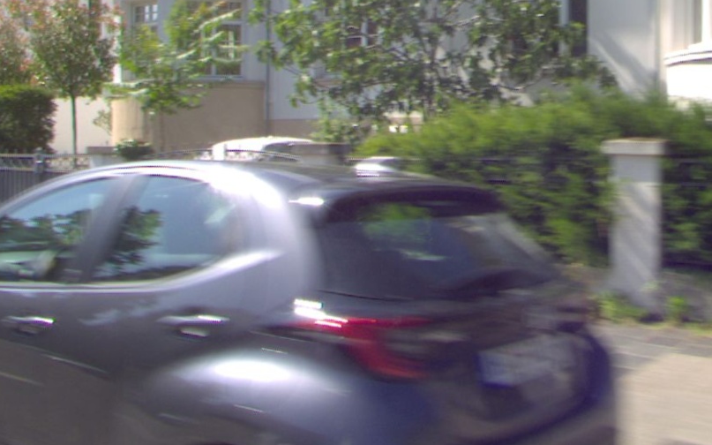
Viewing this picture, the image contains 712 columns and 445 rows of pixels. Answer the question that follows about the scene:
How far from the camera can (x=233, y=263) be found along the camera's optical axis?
4953 mm

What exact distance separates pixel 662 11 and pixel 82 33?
10686mm

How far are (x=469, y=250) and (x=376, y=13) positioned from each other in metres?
10.7

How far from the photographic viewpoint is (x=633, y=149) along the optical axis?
672 cm

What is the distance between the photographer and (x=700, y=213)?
6.55 metres

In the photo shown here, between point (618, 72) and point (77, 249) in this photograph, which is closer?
point (77, 249)

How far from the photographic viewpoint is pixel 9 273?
13.5 ft

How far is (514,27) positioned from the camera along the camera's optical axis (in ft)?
42.9

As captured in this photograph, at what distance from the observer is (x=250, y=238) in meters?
2.86

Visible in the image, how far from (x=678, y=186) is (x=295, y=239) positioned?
478cm

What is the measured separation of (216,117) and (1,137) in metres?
5.69

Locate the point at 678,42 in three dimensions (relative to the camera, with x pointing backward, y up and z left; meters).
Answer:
(-12.93, 2.69, -5.08)

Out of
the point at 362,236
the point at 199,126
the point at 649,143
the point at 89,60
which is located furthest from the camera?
the point at 199,126

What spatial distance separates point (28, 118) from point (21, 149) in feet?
1.62

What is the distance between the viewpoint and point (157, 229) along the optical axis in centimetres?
349

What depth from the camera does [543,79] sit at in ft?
47.7

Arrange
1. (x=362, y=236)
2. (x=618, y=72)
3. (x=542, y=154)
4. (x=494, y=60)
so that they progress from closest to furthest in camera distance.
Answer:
(x=362, y=236)
(x=542, y=154)
(x=618, y=72)
(x=494, y=60)

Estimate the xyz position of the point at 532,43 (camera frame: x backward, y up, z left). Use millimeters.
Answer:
(-14929, 3035, -3128)

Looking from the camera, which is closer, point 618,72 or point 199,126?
point 618,72

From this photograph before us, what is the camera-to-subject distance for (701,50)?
1241 cm

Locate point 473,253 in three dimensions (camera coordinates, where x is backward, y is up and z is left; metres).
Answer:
(-3.72, -0.13, -0.51)

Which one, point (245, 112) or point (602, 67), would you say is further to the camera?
point (245, 112)

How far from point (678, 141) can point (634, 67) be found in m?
7.68
